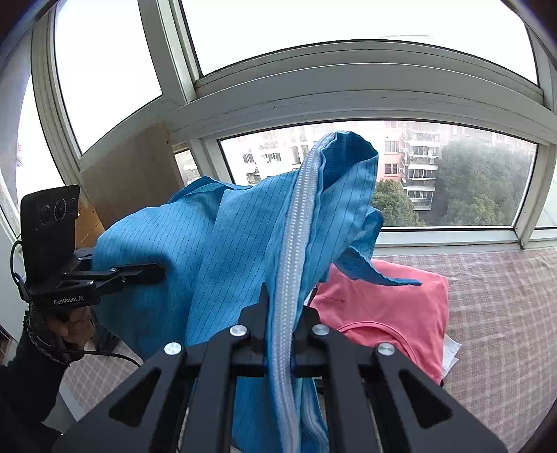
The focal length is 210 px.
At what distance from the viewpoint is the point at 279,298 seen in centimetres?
8.4

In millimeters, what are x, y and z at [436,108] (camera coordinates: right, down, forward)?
(258, -203, 233)

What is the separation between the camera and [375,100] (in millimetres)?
265

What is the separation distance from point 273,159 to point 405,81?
1.080 ft

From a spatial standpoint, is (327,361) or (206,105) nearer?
(327,361)

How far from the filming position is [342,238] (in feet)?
0.328

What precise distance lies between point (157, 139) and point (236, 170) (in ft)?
0.686

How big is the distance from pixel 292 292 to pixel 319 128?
1.325ft

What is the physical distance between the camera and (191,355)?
0.221 ft

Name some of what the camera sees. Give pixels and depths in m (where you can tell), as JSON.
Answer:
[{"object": "checked bed cover", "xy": [505, 296]}, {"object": "white zipper strip", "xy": [296, 244], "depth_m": 0.089}, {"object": "window", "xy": [453, 174]}]

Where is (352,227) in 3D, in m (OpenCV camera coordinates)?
(0.037, -0.003, 0.103)

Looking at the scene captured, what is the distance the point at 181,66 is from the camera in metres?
0.314

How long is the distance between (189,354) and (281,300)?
4.4 cm

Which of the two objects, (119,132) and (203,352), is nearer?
(203,352)

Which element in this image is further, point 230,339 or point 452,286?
point 452,286

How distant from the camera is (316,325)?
8.3 cm

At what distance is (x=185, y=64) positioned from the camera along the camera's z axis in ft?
1.057

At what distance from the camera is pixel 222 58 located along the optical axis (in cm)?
32.2
